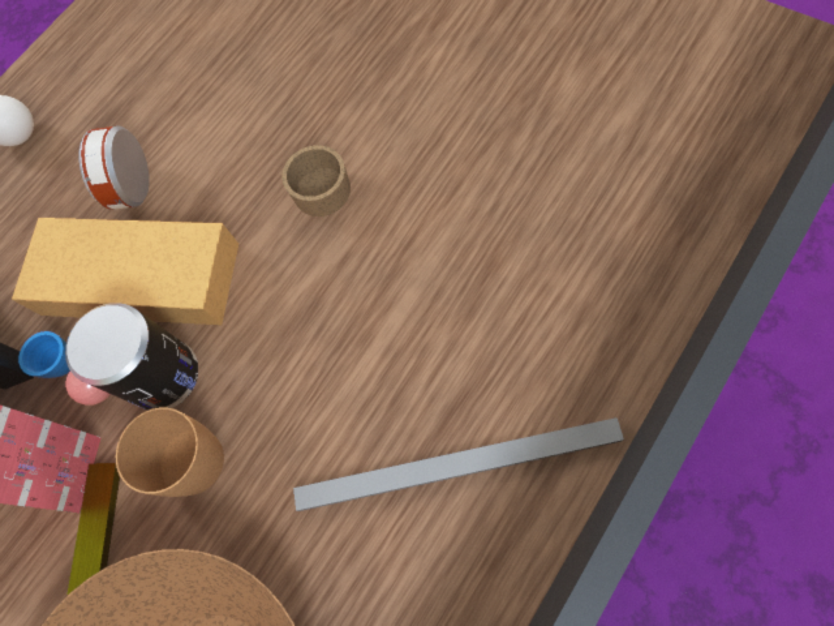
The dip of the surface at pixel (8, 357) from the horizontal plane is 90°.
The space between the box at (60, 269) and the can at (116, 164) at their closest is 2.0 cm.
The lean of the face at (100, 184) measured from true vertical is 34°.
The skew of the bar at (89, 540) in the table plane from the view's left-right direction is 90°.
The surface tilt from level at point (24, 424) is 90°.
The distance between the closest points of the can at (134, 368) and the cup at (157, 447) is 2.1 cm.
